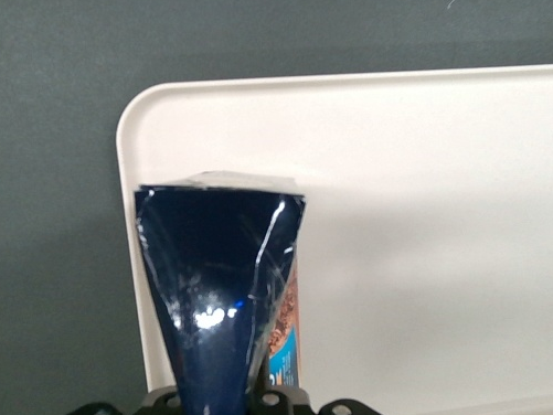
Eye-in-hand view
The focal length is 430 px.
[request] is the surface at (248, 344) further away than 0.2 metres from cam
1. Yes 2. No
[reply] 2
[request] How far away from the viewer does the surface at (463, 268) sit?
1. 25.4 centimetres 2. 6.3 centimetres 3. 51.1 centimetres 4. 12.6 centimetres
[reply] 1
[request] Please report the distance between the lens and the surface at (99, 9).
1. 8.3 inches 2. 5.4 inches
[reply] 1
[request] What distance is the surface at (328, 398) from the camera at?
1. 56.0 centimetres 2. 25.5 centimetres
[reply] 2
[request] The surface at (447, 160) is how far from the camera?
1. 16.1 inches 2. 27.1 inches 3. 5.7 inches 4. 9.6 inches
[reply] 4
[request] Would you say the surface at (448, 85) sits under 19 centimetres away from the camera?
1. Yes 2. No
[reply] 2
